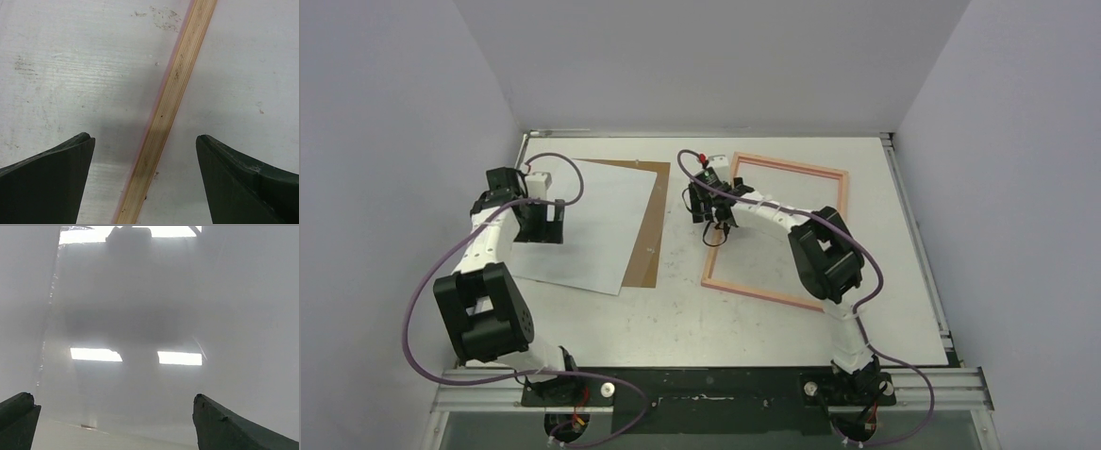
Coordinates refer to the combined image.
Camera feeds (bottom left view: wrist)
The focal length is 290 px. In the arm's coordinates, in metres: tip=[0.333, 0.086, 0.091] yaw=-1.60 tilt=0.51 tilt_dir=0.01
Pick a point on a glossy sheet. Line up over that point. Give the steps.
Glossy sheet: at (215, 303)
Spot straight below the gripper: (120, 350)
Error right in the picture ≈ 0.069 m
Error up in the picture ≈ 0.036 m
Picture right, in the arm's axes = (cos(yaw), sin(yaw)) = (cos(-1.60), sin(-1.60)) = (-0.029, -1.000)
Picture up, in the arm's axes = (-sin(yaw), cos(yaw)) = (1.000, -0.029)
Move = error right × picture right + error up × picture up = 0.069 × (-0.029, -1.000) + 0.036 × (1.000, -0.029) = (0.034, -0.070) m
New position = tip + move = (0.333, 0.086) + (0.034, -0.070) = (0.367, 0.016) m
Distance to move = √(0.034² + (-0.070)²) = 0.078 m
Already lined up (within 0.02 m)? 0.078 ≥ 0.02, so no
